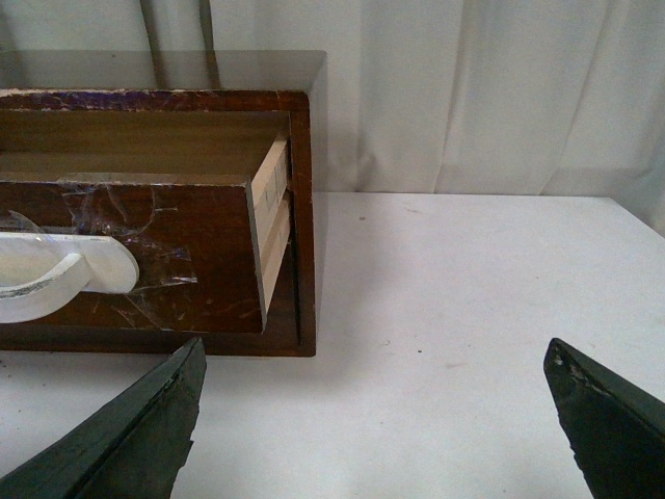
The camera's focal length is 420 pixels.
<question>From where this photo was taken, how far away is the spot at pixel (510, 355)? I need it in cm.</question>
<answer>I'd estimate 36 cm.</answer>
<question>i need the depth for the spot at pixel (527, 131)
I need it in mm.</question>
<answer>Roughly 596 mm.</answer>
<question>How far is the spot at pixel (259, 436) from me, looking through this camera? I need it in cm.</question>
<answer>It's about 29 cm away.</answer>
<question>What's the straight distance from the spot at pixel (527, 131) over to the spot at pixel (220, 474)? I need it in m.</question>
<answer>About 0.58 m apart.</answer>
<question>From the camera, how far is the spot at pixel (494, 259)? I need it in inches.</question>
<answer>It's about 20 in away.</answer>
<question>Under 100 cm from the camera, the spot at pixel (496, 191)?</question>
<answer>Yes</answer>
